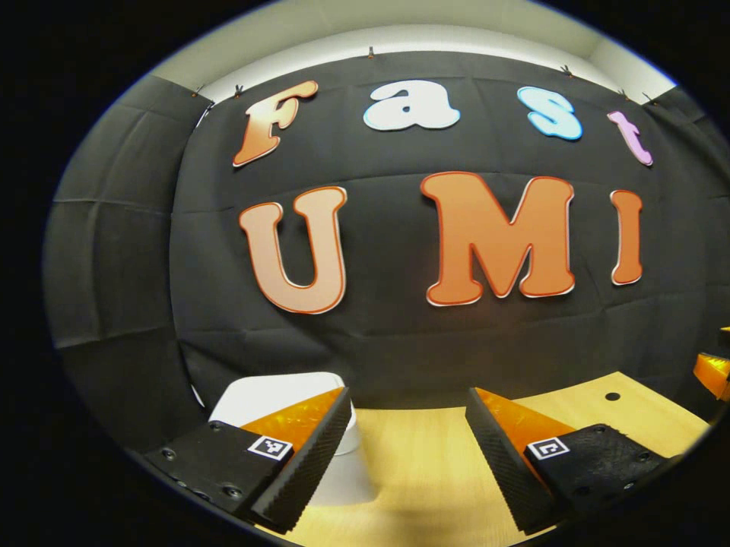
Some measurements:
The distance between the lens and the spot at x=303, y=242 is 50.9 cm.
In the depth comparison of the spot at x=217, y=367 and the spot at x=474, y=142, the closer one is the spot at x=474, y=142.
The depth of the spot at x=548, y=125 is 35.2 cm.
